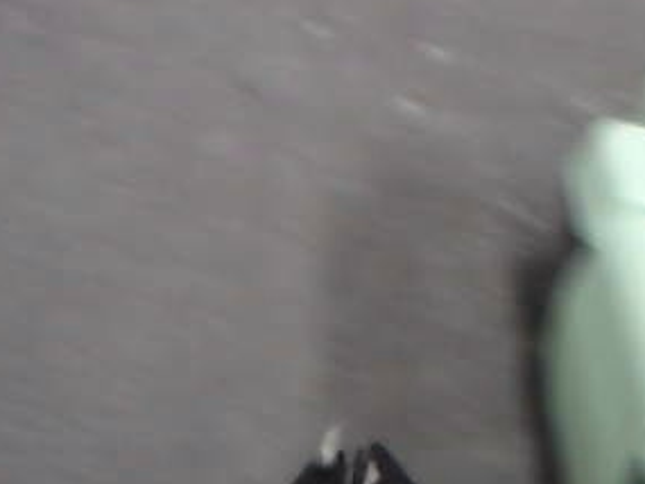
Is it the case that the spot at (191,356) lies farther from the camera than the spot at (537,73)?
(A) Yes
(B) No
B
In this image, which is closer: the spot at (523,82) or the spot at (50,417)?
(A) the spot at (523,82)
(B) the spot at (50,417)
B
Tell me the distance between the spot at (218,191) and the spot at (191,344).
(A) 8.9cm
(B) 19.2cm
A
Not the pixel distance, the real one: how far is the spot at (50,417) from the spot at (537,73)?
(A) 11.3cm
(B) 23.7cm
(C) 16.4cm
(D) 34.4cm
D
